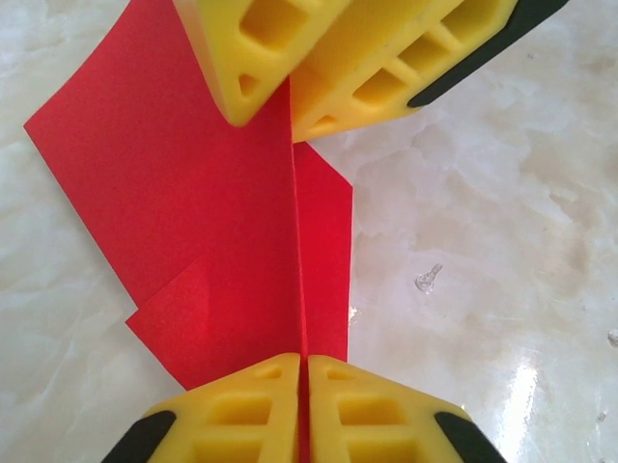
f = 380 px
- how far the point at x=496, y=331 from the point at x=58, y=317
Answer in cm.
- About 15.6 cm
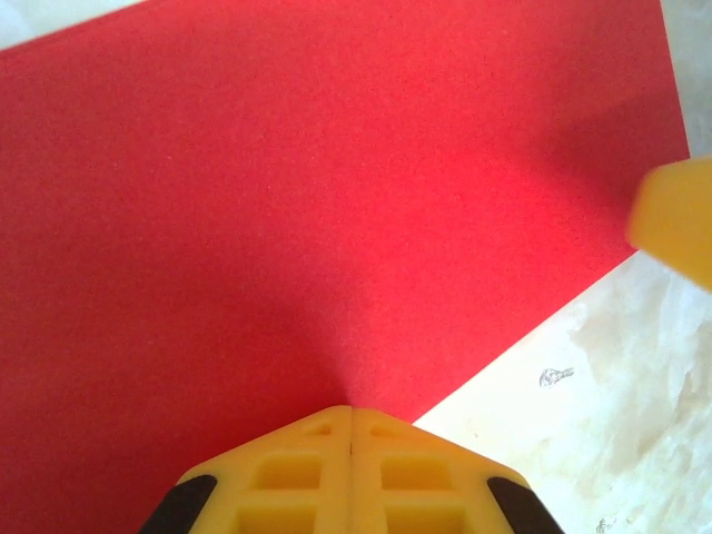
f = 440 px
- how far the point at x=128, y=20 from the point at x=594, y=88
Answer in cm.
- About 10.5 cm
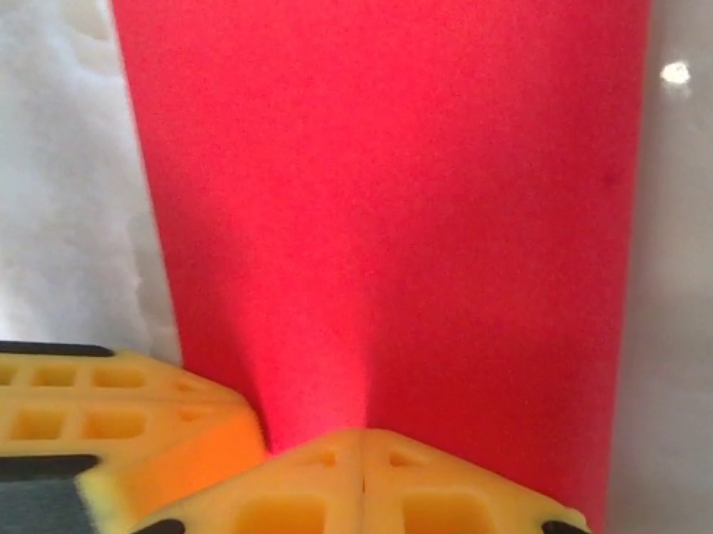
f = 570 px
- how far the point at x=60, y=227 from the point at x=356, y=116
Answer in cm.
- About 9.2 cm
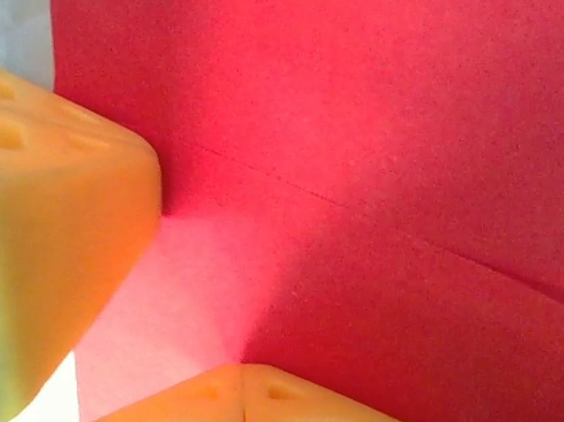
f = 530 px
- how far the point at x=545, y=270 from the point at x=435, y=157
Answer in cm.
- About 1.8 cm
